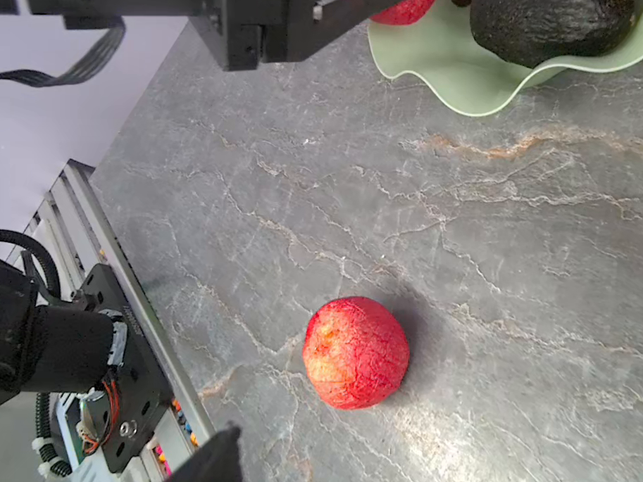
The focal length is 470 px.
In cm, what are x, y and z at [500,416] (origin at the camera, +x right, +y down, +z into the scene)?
(9.1, 8.4, 23.4)

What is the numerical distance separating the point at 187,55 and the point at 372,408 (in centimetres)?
47.0

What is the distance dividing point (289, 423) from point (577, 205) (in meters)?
0.22

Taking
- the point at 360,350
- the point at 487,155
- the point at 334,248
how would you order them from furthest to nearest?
the point at 334,248
the point at 487,155
the point at 360,350

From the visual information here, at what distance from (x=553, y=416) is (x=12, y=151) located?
2.351ft

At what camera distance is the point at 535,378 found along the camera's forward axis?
22.5 centimetres

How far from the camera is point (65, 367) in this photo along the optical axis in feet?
1.48

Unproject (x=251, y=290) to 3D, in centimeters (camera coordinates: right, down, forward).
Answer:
(-4.8, 3.4, 39.9)

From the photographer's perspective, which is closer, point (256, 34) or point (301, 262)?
point (256, 34)

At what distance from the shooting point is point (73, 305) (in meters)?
0.53

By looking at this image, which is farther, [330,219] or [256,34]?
[330,219]

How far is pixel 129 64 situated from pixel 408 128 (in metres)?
0.48

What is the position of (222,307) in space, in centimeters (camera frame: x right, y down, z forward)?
(-7.2, 4.7, 41.7)

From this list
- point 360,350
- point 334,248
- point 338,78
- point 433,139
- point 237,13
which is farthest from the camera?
point 338,78

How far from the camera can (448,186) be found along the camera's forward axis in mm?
291

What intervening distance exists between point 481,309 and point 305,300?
139mm

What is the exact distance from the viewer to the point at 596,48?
0.21 metres

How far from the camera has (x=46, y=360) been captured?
442mm

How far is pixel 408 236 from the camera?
0.30 metres

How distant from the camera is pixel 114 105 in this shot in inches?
27.69

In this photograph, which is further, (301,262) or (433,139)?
(301,262)

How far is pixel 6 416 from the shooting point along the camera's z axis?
0.60 m

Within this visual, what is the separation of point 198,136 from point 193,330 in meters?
0.19
